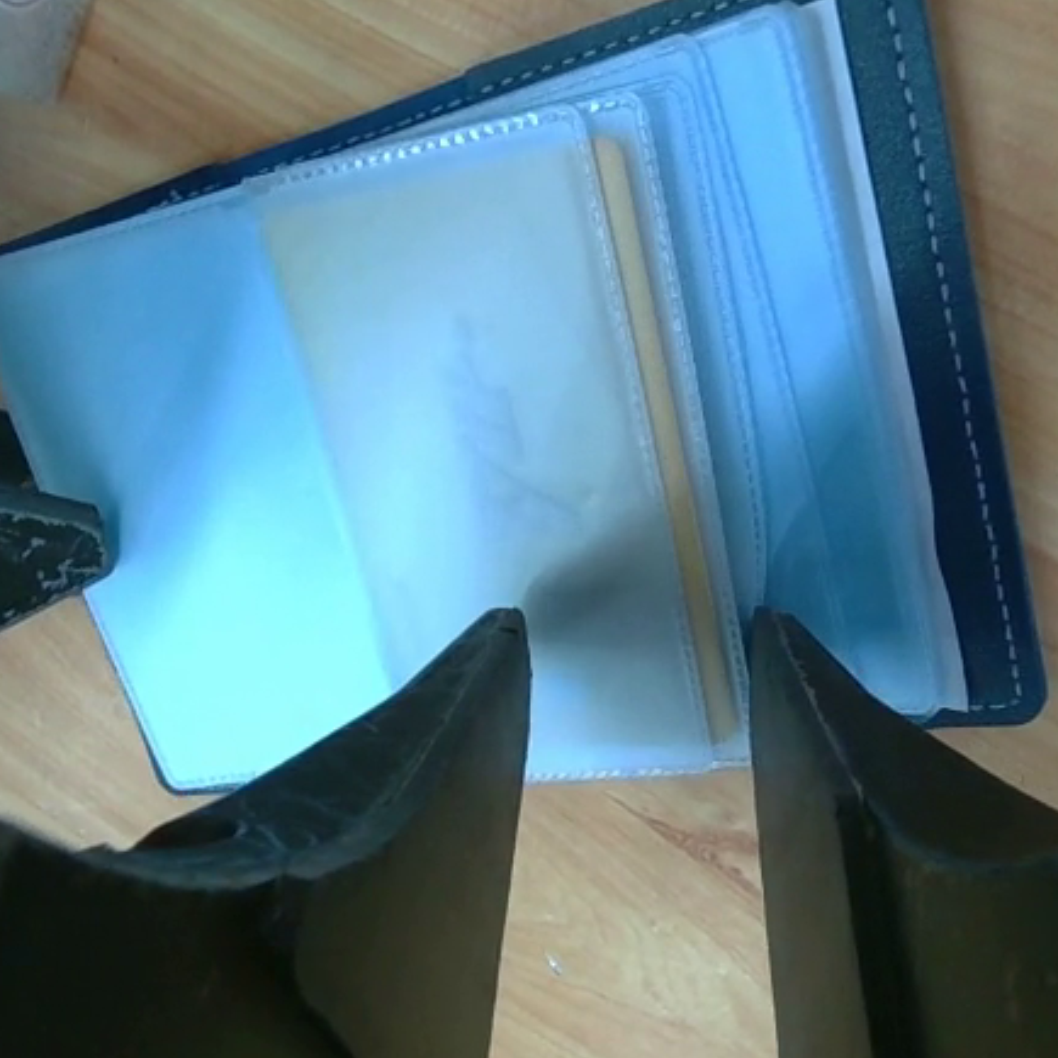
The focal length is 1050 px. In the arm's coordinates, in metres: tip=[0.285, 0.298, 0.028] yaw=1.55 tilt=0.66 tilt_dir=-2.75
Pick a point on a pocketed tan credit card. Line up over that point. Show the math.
Pocketed tan credit card: pixel (492, 421)
Spot straight below the gripper: (598, 631)
Gap right in the image ~ -0.015 m
Gap up in the image ~ 0.031 m
Image right, in the arm's axes = (cos(yaw), sin(yaw)) = (cos(1.55), sin(1.55)) = (0.021, 1.000)
Image up, in the arm's axes = (-sin(yaw), cos(yaw)) = (-1.000, 0.021)
Move = gap right * image right + gap up * image up = -0.015 * (0.021, 1.000) + 0.031 * (-1.000, 0.021) = (-0.031, -0.014) m
New position = tip + move = (0.285, 0.298) + (-0.031, -0.014) = (0.254, 0.284) m
Distance to move = sqrt((-0.031)**2 + (-0.014)**2) = 0.034 m
Lined up before moving (within 0.02 m)? 0.034 >= 0.02, so no
